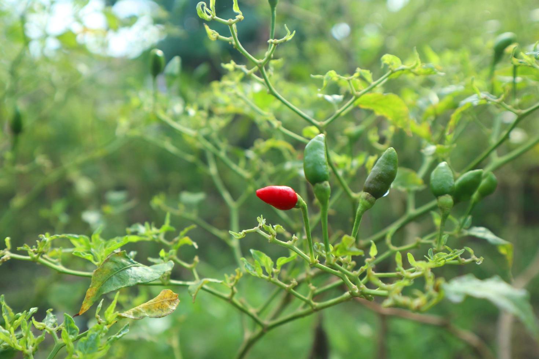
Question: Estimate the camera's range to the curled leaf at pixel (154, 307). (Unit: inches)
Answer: 12.1

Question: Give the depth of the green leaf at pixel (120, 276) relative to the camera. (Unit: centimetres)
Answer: 29.9

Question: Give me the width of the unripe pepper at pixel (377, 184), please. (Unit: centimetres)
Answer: 1.2

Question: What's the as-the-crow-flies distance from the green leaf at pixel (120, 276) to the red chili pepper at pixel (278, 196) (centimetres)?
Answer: 8.7

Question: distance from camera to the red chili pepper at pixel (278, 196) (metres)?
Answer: 0.281

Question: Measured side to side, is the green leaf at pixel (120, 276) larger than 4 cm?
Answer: no

